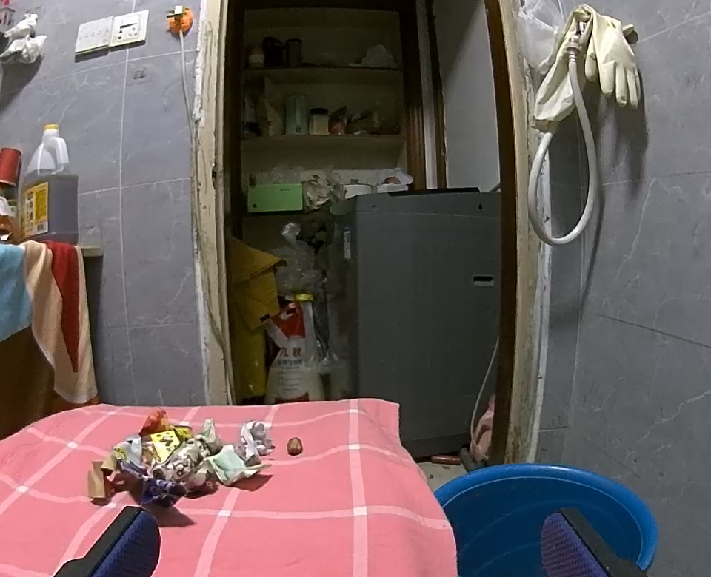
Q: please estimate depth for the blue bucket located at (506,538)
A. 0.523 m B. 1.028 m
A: A
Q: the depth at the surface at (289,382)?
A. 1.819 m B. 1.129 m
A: A
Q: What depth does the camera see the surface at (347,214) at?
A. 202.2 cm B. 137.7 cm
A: B
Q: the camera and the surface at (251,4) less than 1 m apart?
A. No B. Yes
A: A
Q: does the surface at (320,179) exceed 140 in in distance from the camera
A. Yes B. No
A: B
